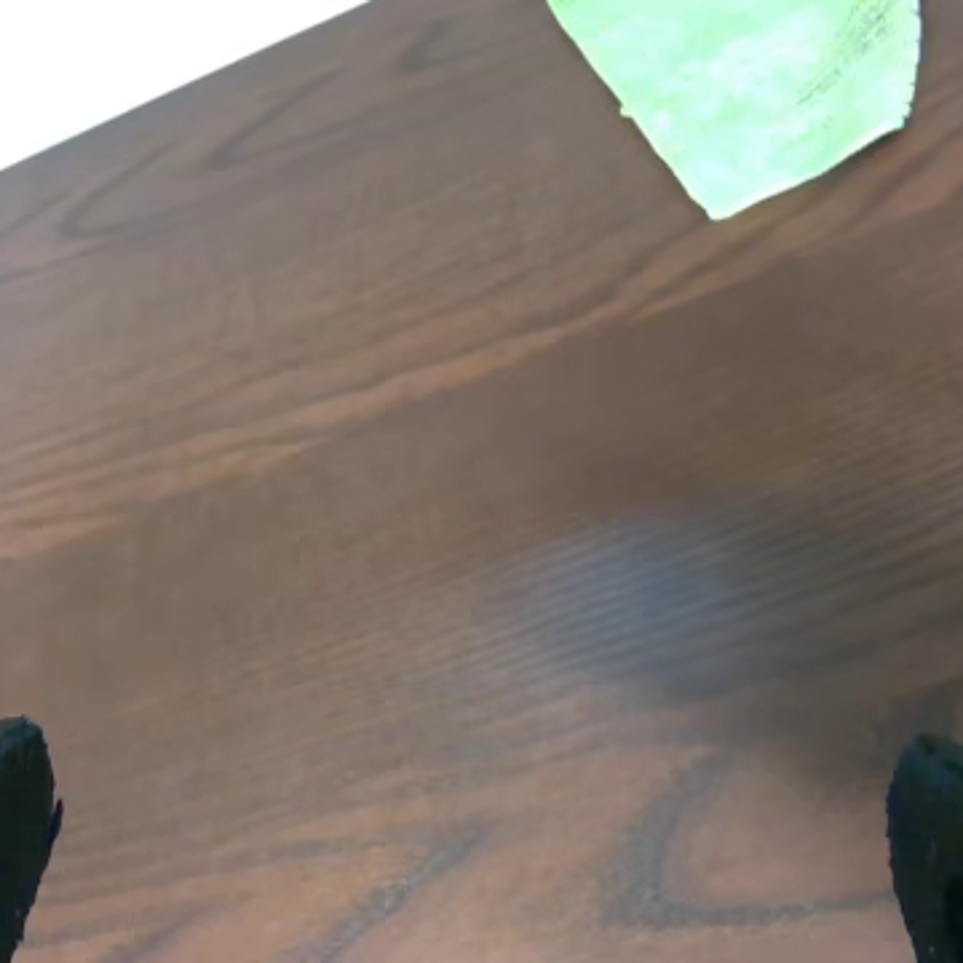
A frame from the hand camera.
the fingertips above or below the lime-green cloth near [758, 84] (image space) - below
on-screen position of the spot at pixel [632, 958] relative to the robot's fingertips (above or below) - below
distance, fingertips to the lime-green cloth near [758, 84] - 412 millimeters
